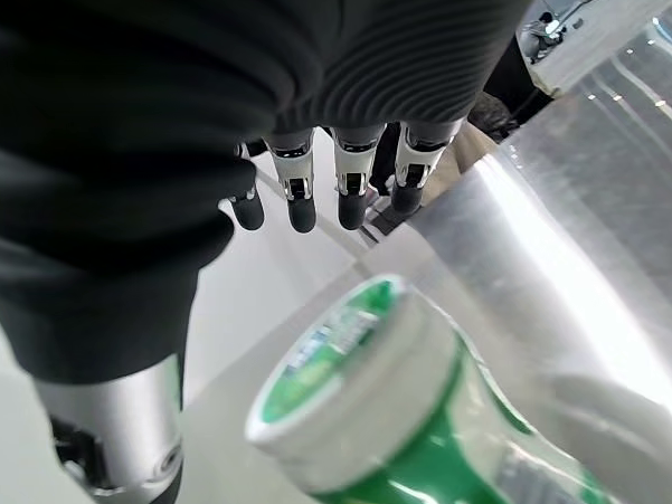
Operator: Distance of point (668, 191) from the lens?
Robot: Roughly 212 mm.
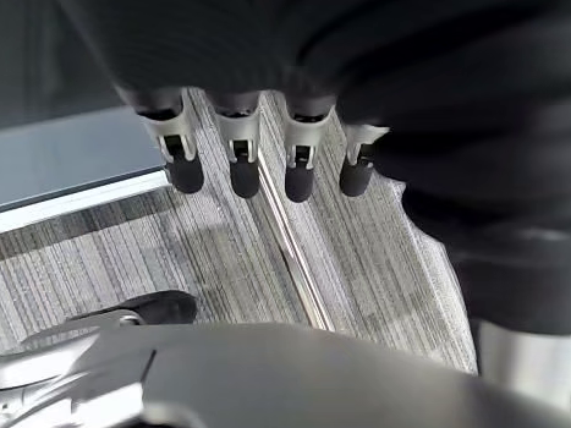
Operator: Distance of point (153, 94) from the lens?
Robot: Roughly 122 mm.
